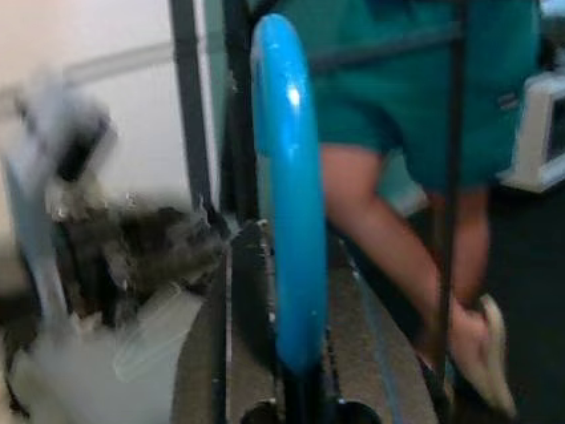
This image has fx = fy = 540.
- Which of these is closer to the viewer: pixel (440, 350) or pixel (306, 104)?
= pixel (306, 104)
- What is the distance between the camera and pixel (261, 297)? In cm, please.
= 8.1
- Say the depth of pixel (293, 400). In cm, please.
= 7.0
